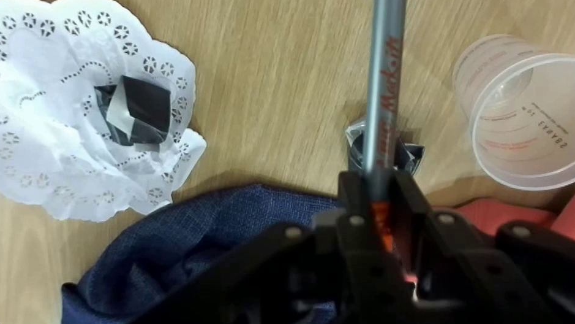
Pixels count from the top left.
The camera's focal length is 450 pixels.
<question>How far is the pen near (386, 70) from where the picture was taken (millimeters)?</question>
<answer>About 145 mm</answer>
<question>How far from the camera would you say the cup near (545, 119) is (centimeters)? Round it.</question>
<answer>About 33 cm</answer>
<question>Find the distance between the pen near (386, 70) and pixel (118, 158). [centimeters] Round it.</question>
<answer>About 33 cm</answer>
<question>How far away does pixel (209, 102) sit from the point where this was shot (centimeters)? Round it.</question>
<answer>About 40 cm</answer>
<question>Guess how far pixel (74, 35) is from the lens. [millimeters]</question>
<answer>About 378 mm</answer>
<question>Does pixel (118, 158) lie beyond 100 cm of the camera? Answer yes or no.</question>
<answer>No</answer>
